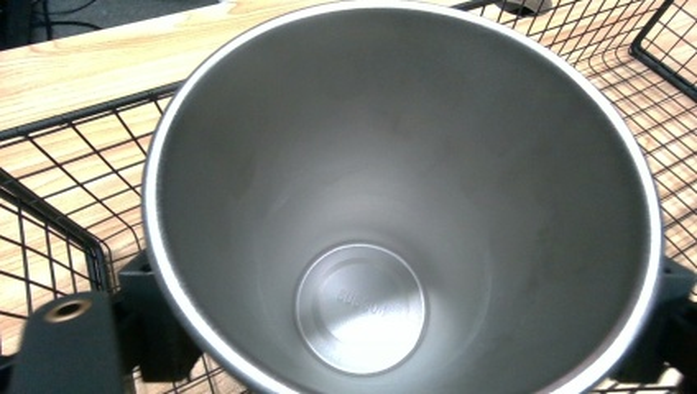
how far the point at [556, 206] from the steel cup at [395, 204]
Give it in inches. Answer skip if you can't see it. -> Roughly 2.2in
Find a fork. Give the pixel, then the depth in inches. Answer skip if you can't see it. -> skip
